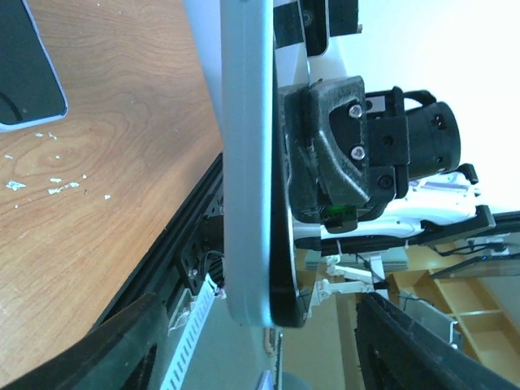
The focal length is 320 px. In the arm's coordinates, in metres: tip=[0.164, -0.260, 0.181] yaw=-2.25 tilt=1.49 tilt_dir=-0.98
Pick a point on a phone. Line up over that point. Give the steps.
Phone: at (33, 99)
Where the gripper would land: left of the picture
Error right in the picture ≈ -0.034 m (measured in the arm's xy plane; from this camera angle, the point appears right of the landing spot)
Error up in the picture ≈ 0.164 m
Picture right, in the arm's axes = (cos(yaw), sin(yaw)) = (cos(-2.25), sin(-2.25)) = (-0.628, -0.778)
Picture up, in the arm's axes = (-sin(yaw), cos(yaw)) = (0.778, -0.628)
Move = error right × picture right + error up × picture up = -0.034 × (-0.628, -0.778) + 0.164 × (0.778, -0.628) = (0.149, -0.077) m
Goal = tip + move = (0.164, -0.260) + (0.149, -0.077) = (0.313, -0.337) m
Distance to move = √(0.149² + (-0.077)²) = 0.168 m
Lined up already (within 0.02 m)? 0.168 ≥ 0.02, so no
